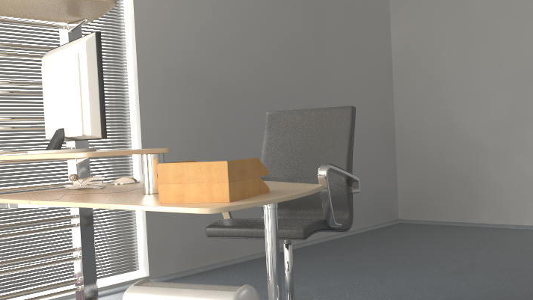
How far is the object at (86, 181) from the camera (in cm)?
289.4
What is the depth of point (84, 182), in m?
2.761
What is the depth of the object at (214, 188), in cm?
204.3
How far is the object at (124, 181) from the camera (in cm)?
305.6
